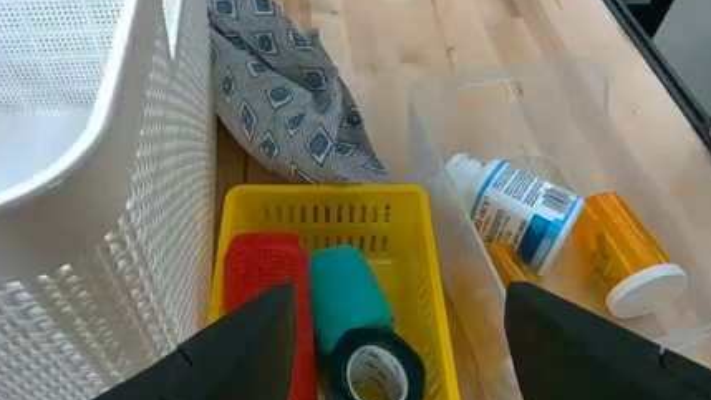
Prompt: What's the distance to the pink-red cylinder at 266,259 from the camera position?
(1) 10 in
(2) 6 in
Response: 1

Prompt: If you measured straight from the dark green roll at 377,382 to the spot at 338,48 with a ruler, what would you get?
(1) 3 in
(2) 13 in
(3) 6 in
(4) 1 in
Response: 2

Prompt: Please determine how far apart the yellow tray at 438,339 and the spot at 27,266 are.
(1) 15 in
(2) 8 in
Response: 2

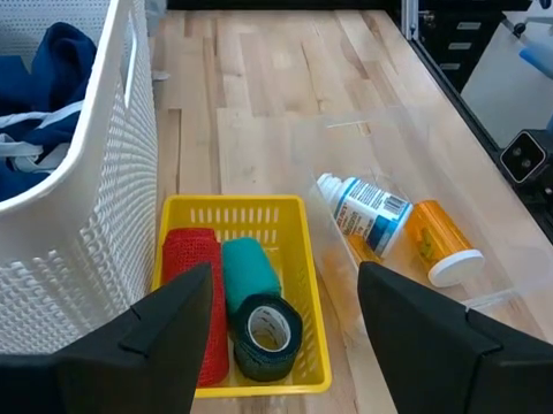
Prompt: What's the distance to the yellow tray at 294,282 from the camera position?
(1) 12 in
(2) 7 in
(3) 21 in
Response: 1

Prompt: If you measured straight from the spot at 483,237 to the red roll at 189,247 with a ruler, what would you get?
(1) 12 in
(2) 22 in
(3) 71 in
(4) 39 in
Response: 1

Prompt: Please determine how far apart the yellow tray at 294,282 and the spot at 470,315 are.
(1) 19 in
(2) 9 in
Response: 2

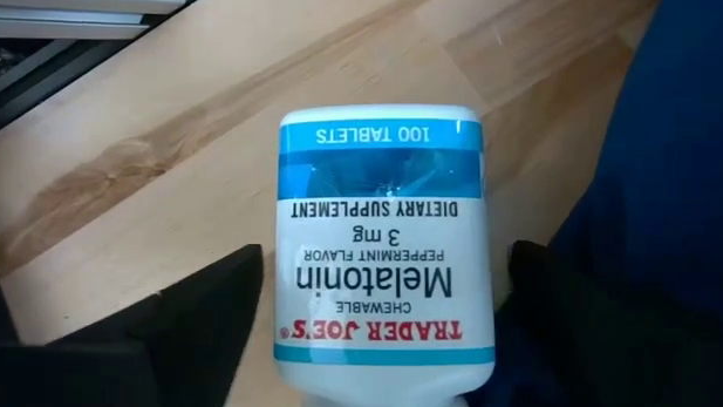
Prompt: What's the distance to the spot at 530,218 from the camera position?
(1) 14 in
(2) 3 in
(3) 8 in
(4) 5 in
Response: 4

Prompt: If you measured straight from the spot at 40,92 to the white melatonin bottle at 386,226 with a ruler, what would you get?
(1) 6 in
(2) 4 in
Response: 1

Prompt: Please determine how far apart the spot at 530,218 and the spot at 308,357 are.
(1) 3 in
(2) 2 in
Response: 1

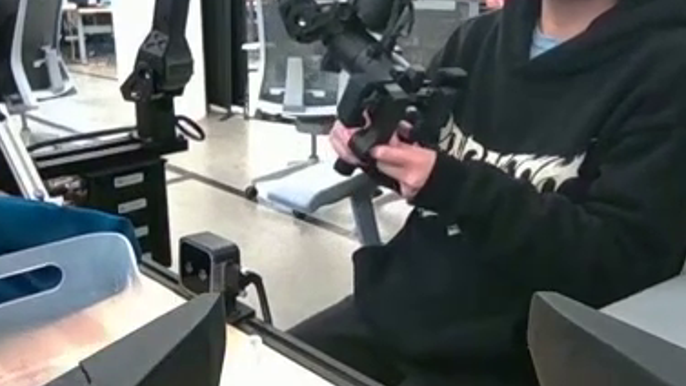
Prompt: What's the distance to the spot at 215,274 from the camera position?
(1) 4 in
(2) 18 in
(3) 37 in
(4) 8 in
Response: 2

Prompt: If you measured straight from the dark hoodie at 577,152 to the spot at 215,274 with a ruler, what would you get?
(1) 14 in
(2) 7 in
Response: 1

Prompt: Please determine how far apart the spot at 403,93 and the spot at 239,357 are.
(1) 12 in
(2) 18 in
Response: 1

